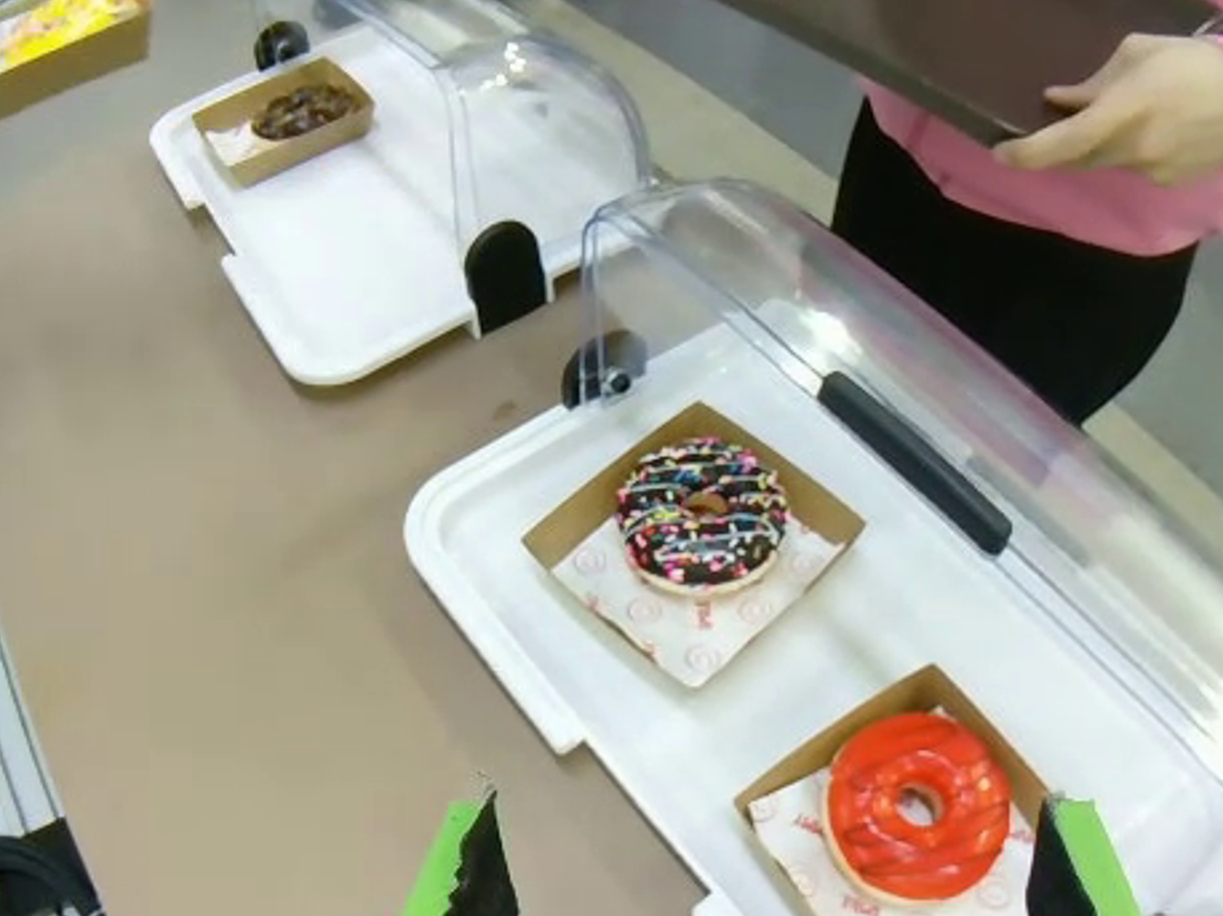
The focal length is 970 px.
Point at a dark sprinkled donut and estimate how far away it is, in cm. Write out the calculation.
Position in the image: (703, 508)
Endpoints: (622, 538), (784, 492)
Apparent size = √((784 - 622)² + (538 - 492)²) = 168 px
Real size ≈ 9.1 cm
Depth = focal length × real size / apparent size = 970 × 9.1 / 168 = 52.5 cm
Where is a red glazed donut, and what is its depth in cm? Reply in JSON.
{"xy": [922, 759], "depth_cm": 45.0}
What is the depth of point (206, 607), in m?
0.503
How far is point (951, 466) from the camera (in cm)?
34.7
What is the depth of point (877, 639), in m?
0.525
